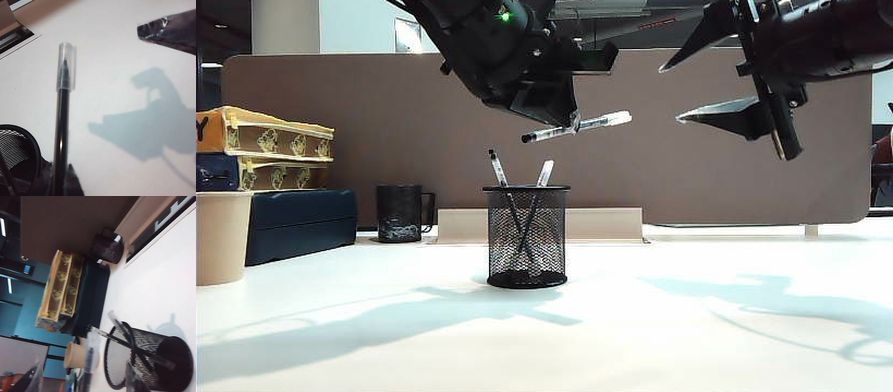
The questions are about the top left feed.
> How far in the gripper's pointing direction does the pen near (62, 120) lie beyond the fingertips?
25 millimetres
